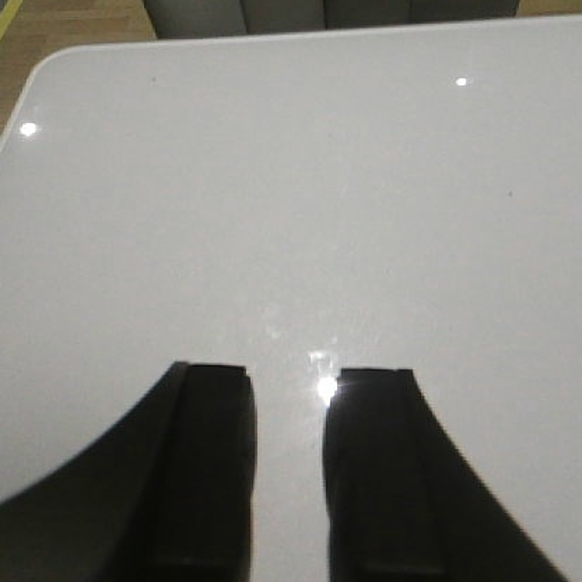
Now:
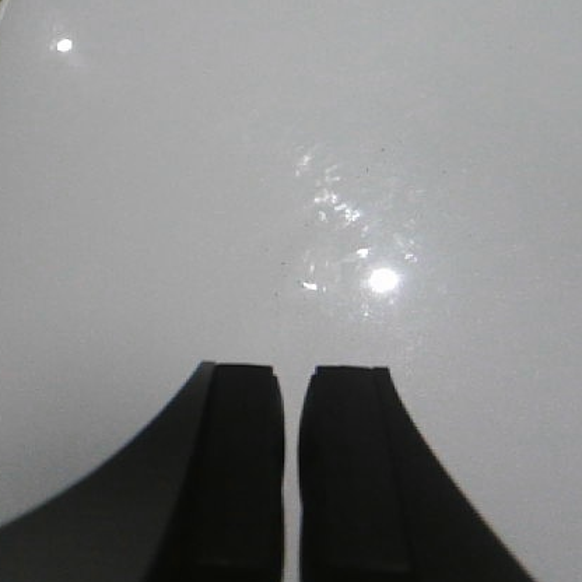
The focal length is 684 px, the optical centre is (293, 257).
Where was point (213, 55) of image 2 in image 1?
[169, 292]
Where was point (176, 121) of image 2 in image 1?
[128, 364]
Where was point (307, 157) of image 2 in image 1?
hidden
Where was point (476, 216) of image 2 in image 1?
hidden
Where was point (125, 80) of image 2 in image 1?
[80, 310]
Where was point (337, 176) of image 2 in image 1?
[281, 450]
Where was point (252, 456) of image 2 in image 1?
on the gripper
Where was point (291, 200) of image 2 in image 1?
hidden
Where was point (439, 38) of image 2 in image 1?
[385, 303]
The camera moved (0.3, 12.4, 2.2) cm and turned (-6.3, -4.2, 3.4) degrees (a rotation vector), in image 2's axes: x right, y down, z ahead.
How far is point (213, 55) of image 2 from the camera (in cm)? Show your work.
Same point in image 1: (169, 292)
Lens distortion: small
With the camera's turn undone = (169, 292) rotated by (6.3, 4.2, -3.4) degrees = (220, 222)
Parallax in y = 222 - 55 = 167 px
Pixels from centre = 222 - 257 = -35 px
Depth = (focal length × move down - pixels from centre × move ahead) / parallax = (684 × 12.4 - (-35) × 2.2) / 167 = (8481.6 - (-77)) / 167 = 8558.6 / 167 = 51.2 cm
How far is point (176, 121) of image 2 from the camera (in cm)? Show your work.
Same point in image 1: (128, 364)
Lens distortion: small
With the camera's turn undone = (128, 364) rotated by (6.3, 4.2, -3.4) degrees = (186, 295)
Parallax in y = 295 - 121 = 174 px
Pixels from centre = 295 - 257 = 38 px
Depth = (focal length × move down - pixels from centre × move ahead) / parallax = (684 × 12.4 - 38 × 2.2) / 174 = (8481.6 - 83.6) / 174 = 8398 / 174 = 48.3 cm
